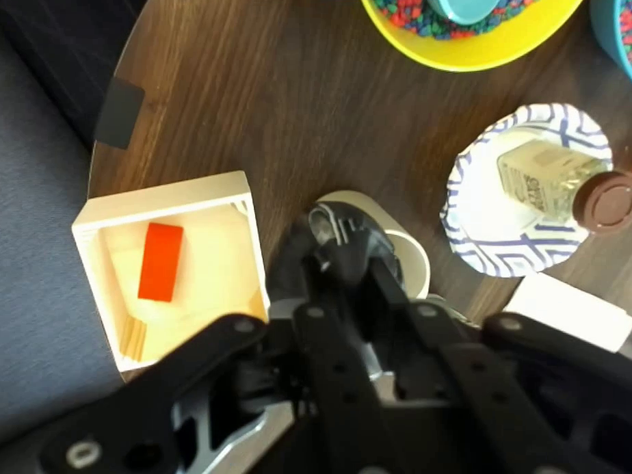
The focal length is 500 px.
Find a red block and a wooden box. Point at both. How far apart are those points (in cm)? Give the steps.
Red block: pixel (160, 262), depth ≈ 41.7 cm
Wooden box: pixel (165, 198), depth ≈ 38.9 cm
Offset across the image ≈ 5.3 cm
Depth offset = 41.7 − 38.9 = 2.8 cm
Distance = √(offset across the image² + depth offset²) = √(5.3² + 2.8²) = 6.0 cm
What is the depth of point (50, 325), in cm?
106.0
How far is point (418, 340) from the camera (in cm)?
12.0
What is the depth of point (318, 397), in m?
0.090
